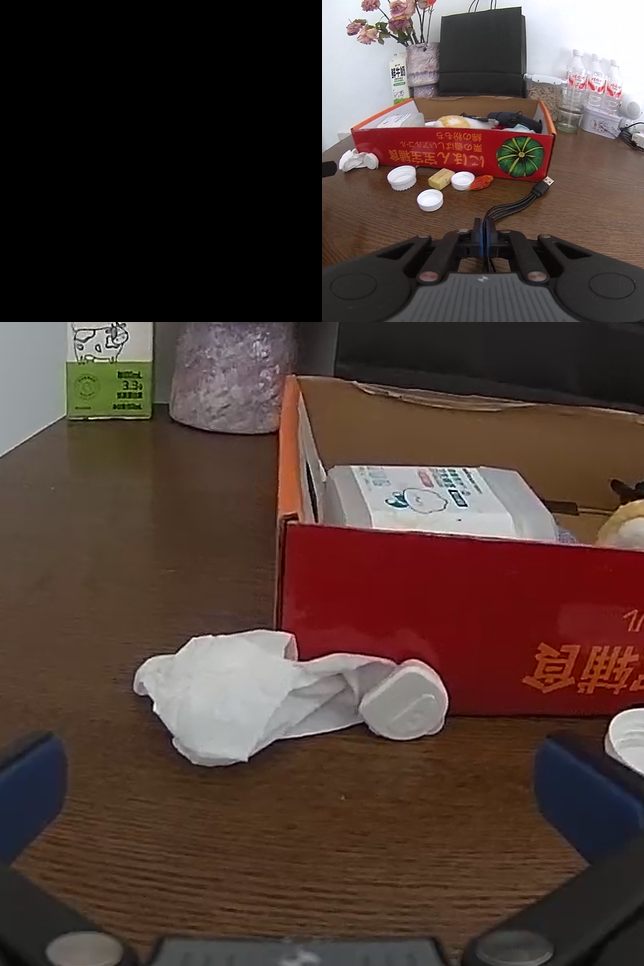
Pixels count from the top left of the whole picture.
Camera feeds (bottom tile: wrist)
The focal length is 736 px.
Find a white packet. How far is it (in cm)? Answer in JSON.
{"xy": [430, 498], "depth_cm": 28.8}
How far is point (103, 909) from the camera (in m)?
0.17
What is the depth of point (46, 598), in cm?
31.9
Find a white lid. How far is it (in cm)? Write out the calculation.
Pixel: (404, 702)
Edges: (375, 734), (440, 679)
Span in pixels = √((440 - 375)² + (734 - 679)²) = 85 px
Physical span ≈ 2.9 cm
Depth = focal length · physical span / span in pixels = 736 · 2.9 / 85 = 25.1 cm
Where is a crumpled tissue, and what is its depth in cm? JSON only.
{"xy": [225, 698], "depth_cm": 21.8}
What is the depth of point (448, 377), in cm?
53.6
